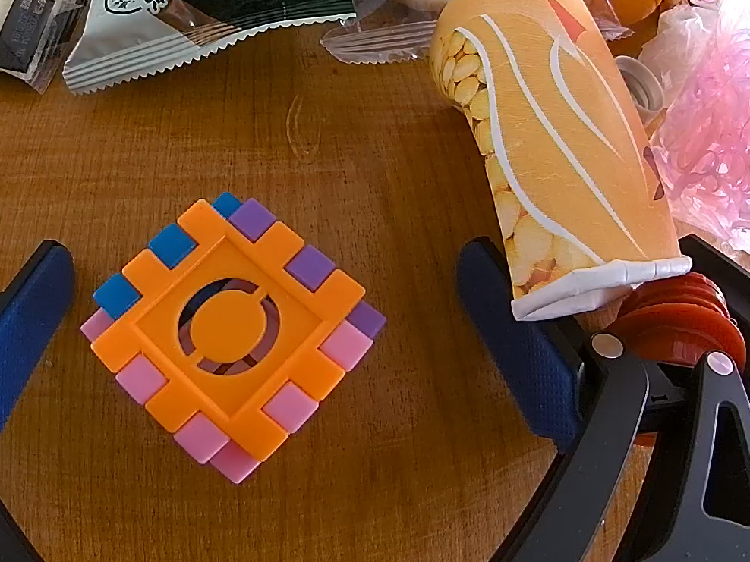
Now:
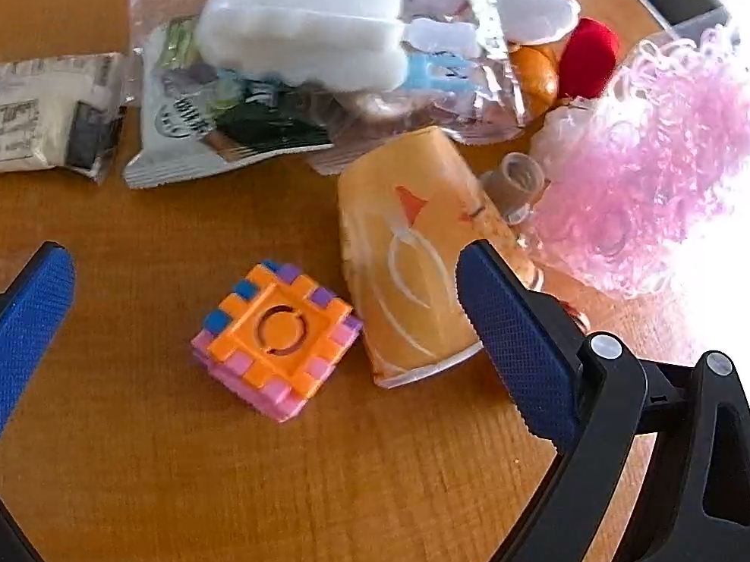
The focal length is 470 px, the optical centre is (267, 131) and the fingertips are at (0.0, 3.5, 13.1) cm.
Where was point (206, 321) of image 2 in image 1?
[99, 296]
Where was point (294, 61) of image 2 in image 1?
out of view
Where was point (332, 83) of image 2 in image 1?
out of view
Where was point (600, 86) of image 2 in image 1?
out of view
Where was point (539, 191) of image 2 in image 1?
[660, 113]
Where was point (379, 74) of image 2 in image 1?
out of view
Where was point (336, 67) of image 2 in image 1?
out of view
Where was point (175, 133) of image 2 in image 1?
[124, 8]
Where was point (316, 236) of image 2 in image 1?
[342, 163]
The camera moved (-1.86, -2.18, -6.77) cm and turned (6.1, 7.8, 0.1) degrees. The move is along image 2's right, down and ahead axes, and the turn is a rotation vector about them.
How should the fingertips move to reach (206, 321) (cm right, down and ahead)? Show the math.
Same point in image 1: (99, 296)
Lens distortion: large, but it has little effect on this depth
With the camera's turn undone = (99, 296) rotated by (-6.1, -7.8, -0.1) degrees = (13, 368)
Parallax in x = 13 - 206 = -193 px
Pixels from centre = 13 - 267 = -254 px
Depth = (focal length * move right - pixels from centre * move ahead) / parallax = (470 * (-1.86) - (-254) * (-6.77)) / (-193) = (-874.2 - 1719.58) / (-193) = -2593.78 / (-193) = 13.4 cm
Right of the camera ~ -1.9 cm
Down from the camera ~ 5.8 cm
From the fingertips = (right, down, depth) - fingertips = (-1.9, 5.8, 13.4) - (0.0, 3.5, 13.1) = (-1.9, 2.3, 0.3) cm
Between the fingers? no
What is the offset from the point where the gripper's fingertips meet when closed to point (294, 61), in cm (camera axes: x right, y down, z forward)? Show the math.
Same point in image 1: out of view, so can't triangulate
Depth by eye ~ 17.2 cm
Right of the camera = (x - centre x) * depth / focal length = (294 - 267) * 17.2 / 470 = 1.0 cm
Down from the camera = (y - centre y) * depth / focal length = (61 - 131) * 17.2 / 470 = -2.6 cm
From the fingertips = (right, down, depth) - fingertips = (1.0, -2.6, 17.2) - (0.0, 3.5, 13.1) = (1.0, -6.1, 4.1) cm
Between the fingers? no
